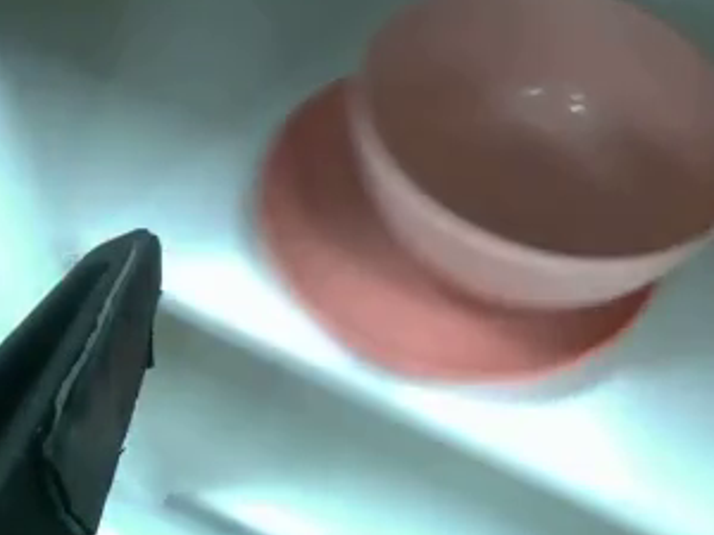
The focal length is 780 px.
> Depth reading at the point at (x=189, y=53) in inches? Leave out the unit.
15.7
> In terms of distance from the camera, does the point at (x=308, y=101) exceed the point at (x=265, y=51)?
nope
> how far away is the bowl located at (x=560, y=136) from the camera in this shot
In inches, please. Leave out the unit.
13.1
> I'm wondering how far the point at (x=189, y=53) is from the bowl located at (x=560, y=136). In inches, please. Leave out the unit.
7.5
